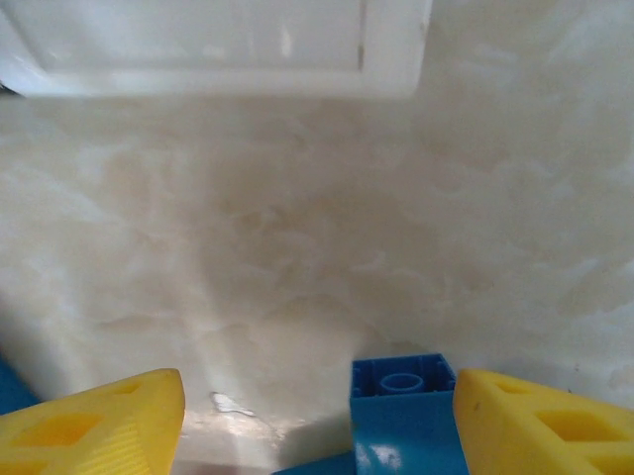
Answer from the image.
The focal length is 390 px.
Prompt: Please tell me how far I should go up or down in the end effector's frame to center on the blue lego near (16, 396). [cm] Round it. Digits only. Use signs: + is up.
Response: -4

Prompt: How far should the end effector advance along its axis to be level with the blue lego near (16, 396)? [cm] Round it. Digits only.
Response: 4

Prompt: Whether the blue lego near (16, 396) is to the gripper's right.
Response: No.

